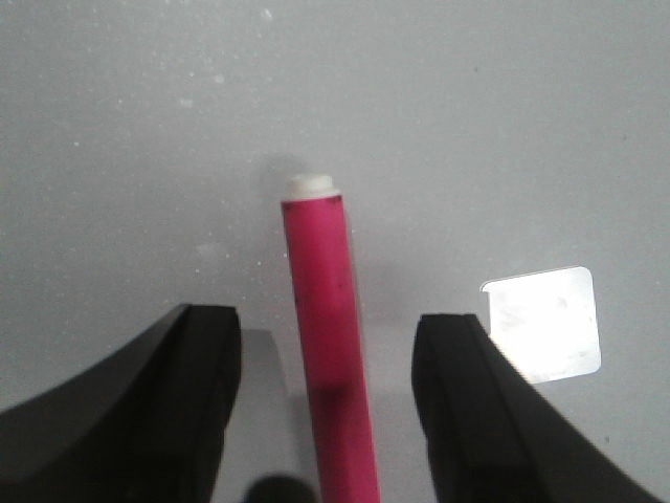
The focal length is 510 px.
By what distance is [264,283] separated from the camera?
13.9 cm

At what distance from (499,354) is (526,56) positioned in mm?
82

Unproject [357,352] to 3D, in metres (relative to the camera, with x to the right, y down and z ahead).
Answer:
(0.006, 0.032, 0.131)

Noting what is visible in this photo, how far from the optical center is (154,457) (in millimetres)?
74

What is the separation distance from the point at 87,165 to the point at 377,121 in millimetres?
77

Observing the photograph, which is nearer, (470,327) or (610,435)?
(470,327)

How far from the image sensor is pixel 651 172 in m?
0.14

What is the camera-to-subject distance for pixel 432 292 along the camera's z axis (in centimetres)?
14.1

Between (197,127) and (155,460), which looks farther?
(197,127)

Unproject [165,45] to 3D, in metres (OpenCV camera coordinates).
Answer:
(-0.044, -0.047, 0.133)

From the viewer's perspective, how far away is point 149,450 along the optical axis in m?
0.07

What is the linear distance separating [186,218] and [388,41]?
0.07 m

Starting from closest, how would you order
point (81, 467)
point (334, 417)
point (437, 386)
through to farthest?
point (81, 467) → point (437, 386) → point (334, 417)

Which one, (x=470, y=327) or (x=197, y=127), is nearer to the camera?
(x=470, y=327)

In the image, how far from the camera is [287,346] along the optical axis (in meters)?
0.14

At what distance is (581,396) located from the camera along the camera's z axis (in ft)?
0.48

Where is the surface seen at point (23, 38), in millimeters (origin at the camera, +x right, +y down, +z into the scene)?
(-79, -48, 131)

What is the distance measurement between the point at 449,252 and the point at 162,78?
89 mm

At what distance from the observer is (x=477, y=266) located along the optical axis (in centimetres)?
14.1

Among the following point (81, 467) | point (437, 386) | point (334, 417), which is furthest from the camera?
point (334, 417)

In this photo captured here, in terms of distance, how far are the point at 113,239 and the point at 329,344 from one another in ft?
0.21

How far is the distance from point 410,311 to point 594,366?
5.4cm

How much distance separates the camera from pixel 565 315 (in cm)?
14.3
